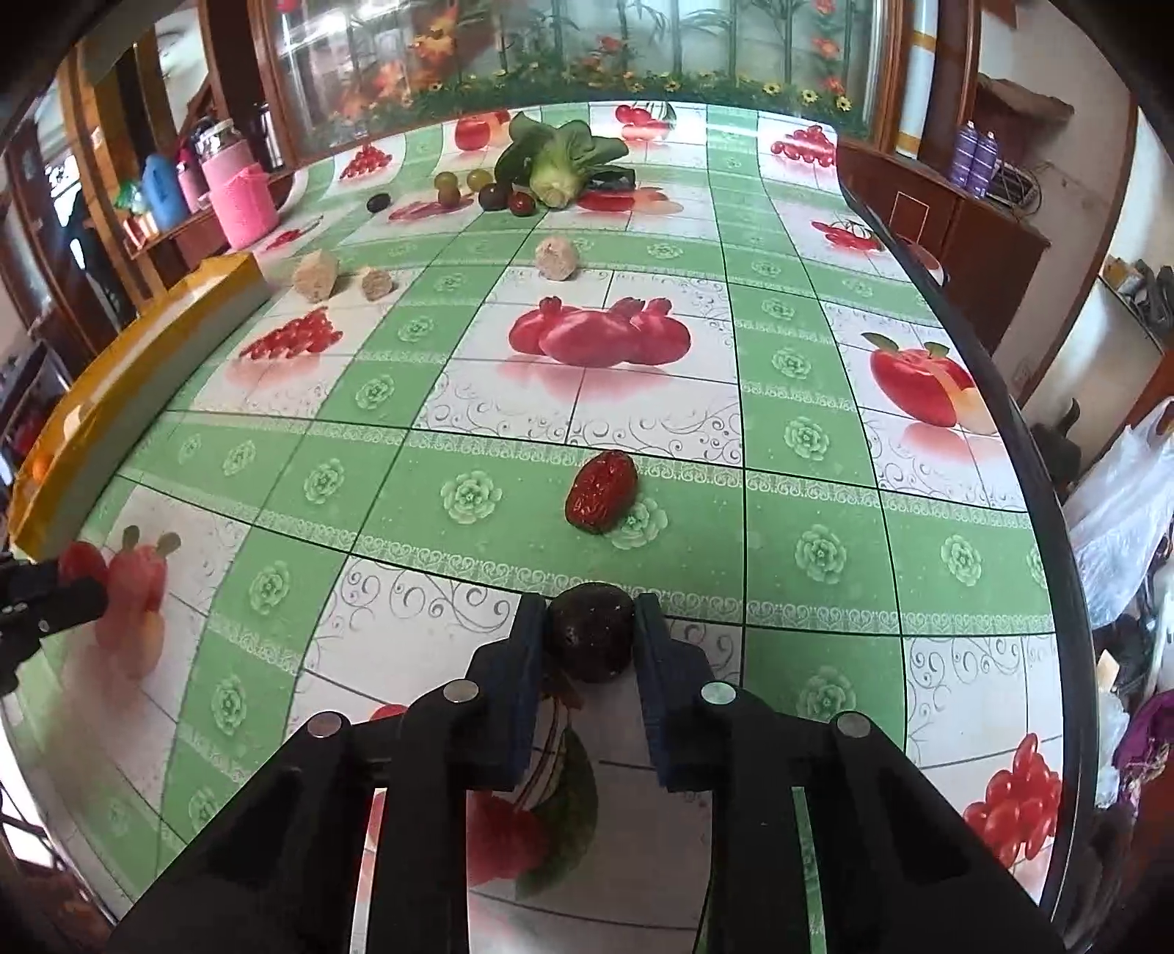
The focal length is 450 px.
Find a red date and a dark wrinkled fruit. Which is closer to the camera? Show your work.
Red date: pixel (600, 492), depth: about 14.3 cm
Dark wrinkled fruit: pixel (593, 641), depth: about 11.0 cm
Depths: 11.0 < 14.3
Closer: dark wrinkled fruit
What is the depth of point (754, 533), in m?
0.144
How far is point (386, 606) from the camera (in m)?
0.134
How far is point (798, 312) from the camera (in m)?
0.218
